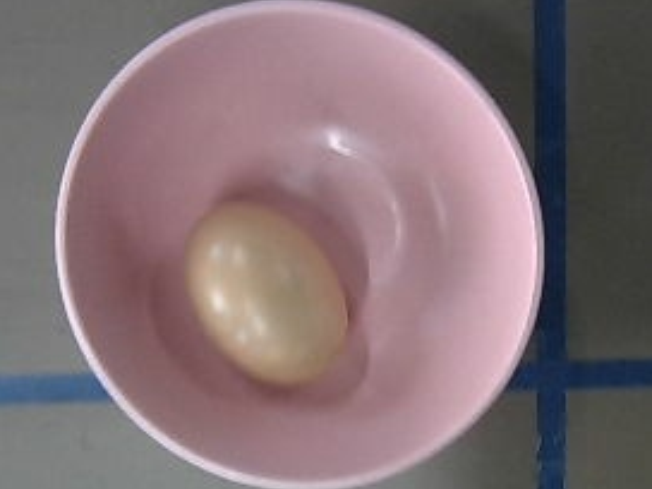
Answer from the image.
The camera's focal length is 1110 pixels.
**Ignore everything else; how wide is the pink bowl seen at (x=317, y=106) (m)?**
0.132 m

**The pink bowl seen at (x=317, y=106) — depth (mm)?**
329 mm

